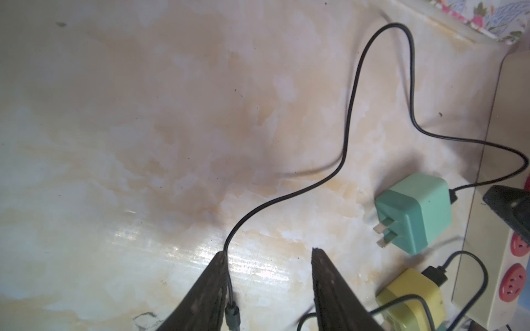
Please state the horizontal and vertical adjustment that aligns the gripper's axis with the teal charger. right by 10.2 centimeters; up by 0.2 centimeters
In the direction the gripper is pointing, how far off is the teal charger? 4.0 centimeters
